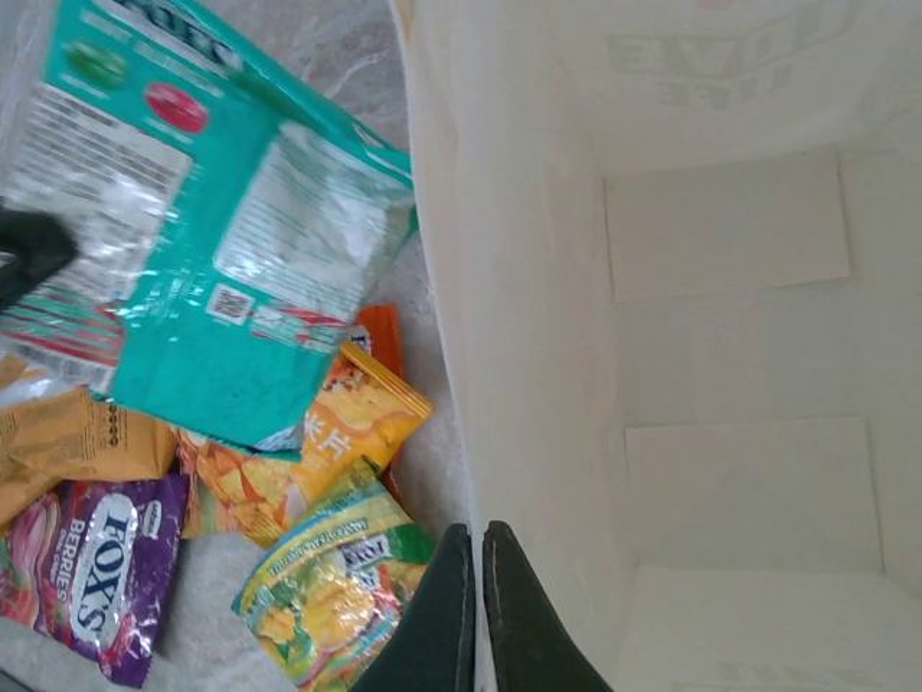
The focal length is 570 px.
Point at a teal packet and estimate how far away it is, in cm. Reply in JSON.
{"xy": [235, 209], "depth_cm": 18.0}
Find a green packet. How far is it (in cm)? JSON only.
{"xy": [324, 599], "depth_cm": 30.1}
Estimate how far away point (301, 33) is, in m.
0.418
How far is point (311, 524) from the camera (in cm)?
30.8
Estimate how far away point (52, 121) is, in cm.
16.1
